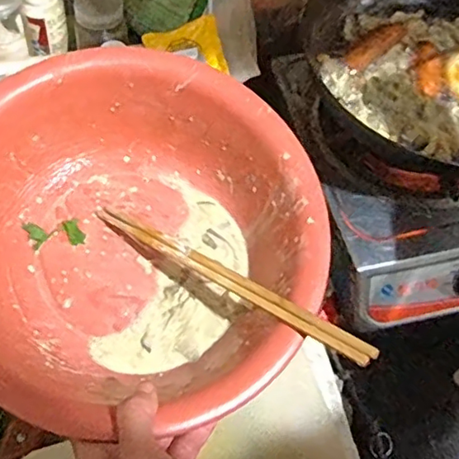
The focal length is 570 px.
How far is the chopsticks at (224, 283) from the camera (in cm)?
40.6
